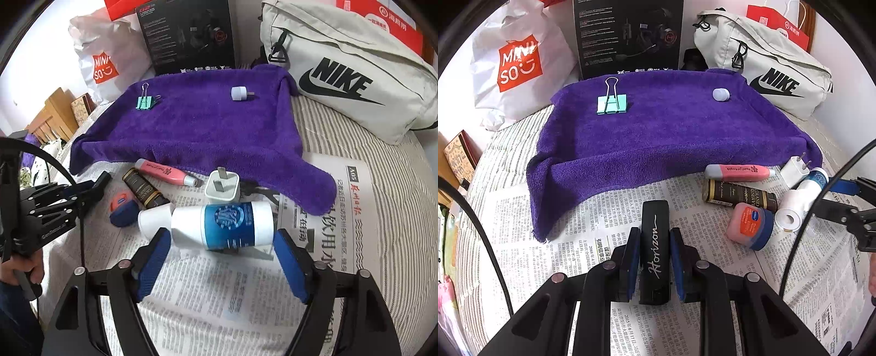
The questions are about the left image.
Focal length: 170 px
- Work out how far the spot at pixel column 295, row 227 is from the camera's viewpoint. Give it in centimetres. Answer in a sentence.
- The distance between the lens and the spot at pixel column 295, row 227 is 13.8 cm.
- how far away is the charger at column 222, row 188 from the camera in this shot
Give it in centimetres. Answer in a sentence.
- Relative to the camera, the charger at column 222, row 188 sits at a depth of 13.7 cm.
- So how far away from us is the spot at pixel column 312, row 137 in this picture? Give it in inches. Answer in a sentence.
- The camera sees the spot at pixel column 312, row 137 at a depth of 7.6 in.
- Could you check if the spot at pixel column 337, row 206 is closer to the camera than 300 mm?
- Yep
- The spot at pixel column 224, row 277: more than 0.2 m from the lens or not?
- Nope
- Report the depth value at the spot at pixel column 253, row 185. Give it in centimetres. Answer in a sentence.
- Seen from the camera, the spot at pixel column 253, row 185 lies at a depth of 16.7 cm.
